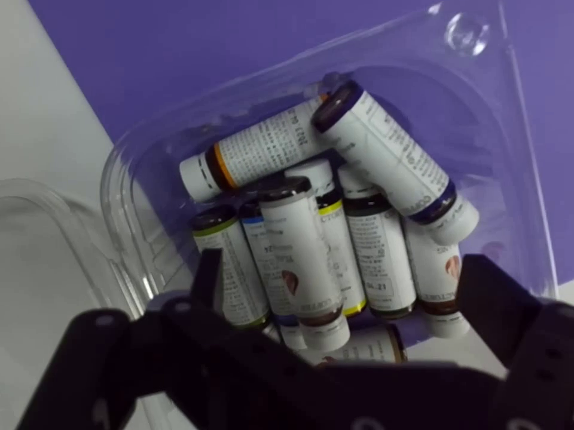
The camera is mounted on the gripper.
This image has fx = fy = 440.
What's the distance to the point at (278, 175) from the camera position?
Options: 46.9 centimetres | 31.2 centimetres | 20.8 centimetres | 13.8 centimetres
20.8 centimetres

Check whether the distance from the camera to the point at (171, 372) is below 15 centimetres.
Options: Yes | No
Yes

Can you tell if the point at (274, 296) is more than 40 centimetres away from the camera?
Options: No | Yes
No

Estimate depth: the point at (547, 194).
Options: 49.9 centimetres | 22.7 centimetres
22.7 centimetres

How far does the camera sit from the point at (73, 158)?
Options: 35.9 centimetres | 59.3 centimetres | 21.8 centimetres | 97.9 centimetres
21.8 centimetres

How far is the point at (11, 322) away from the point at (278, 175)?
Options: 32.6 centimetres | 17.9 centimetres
17.9 centimetres

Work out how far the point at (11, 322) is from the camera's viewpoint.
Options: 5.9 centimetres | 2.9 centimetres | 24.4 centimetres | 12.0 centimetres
24.4 centimetres

